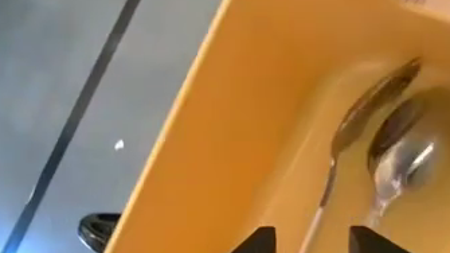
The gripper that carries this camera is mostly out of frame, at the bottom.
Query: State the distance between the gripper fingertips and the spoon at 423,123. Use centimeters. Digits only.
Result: 10.2
